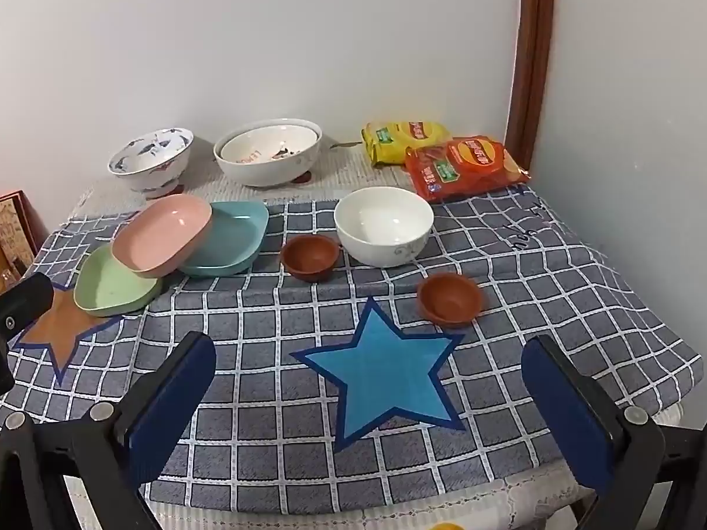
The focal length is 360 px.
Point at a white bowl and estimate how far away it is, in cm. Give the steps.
Location: (383, 226)
Edges: (336, 227), (431, 227)
Size in the image = 431 - 336 = 95 px
Actual size: about 11.9 cm
Depth = focal length * actual size / size in the image = 360 * 11.9 / 95 = 45.1 cm
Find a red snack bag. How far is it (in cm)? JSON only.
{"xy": [471, 165], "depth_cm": 55.5}
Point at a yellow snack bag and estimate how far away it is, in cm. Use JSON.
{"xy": [386, 139], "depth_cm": 63.5}
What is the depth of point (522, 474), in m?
0.241
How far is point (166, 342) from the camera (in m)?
0.354
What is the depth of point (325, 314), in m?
0.392
